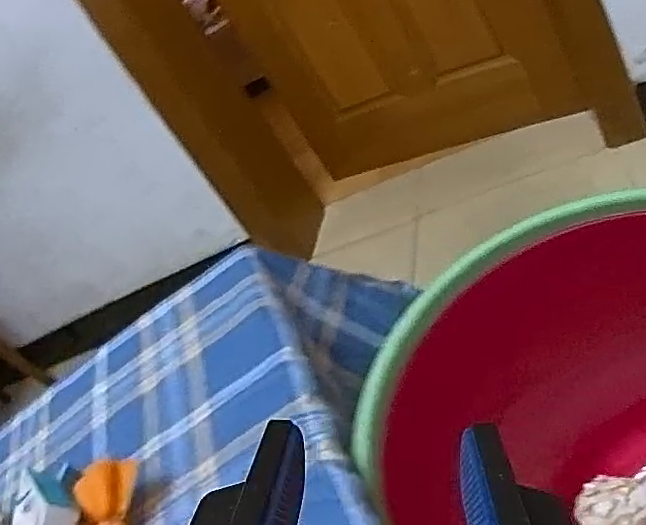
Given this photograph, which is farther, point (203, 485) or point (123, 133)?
point (123, 133)

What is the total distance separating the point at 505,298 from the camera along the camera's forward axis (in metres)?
0.33

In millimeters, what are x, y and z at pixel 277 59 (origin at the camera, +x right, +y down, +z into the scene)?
(-133, -558, 1643)

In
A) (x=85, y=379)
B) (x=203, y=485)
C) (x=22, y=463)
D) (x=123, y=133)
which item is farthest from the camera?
(x=123, y=133)

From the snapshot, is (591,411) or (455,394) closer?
(455,394)

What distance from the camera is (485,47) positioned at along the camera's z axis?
4.647ft

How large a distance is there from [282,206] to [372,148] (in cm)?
33.1

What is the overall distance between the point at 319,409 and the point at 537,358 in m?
0.14

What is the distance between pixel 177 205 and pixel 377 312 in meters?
1.12

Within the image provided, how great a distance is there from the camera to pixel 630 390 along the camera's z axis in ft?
1.24

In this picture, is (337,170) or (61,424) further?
(337,170)

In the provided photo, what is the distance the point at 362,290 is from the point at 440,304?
0.730 feet

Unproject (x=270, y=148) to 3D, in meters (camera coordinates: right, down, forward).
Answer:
(-0.141, -0.301, 1.617)

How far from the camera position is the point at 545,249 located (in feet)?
1.05

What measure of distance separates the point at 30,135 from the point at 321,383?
56.93 inches

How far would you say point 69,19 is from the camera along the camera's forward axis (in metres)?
1.27

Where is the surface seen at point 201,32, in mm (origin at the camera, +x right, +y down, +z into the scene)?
(-317, -581, 1476)

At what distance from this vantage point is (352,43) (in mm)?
1539

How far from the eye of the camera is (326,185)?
1.87 m

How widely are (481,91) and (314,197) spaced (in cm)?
55.8

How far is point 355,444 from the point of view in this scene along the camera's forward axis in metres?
0.29

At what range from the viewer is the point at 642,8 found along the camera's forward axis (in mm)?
1057

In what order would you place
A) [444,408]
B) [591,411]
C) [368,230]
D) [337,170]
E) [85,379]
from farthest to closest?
[337,170], [368,230], [85,379], [591,411], [444,408]
